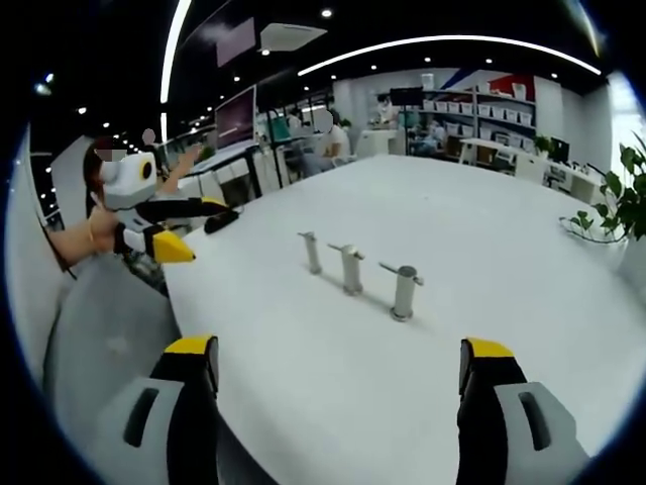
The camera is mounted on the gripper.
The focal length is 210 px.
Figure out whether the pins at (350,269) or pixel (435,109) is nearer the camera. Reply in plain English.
Of pixel (435,109) and the pins at (350,269), the shallower in depth is the pins at (350,269).
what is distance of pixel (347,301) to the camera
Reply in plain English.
From the viewpoint of this photo, pixel (347,301) is 26cm away.
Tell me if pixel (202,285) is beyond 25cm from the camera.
yes
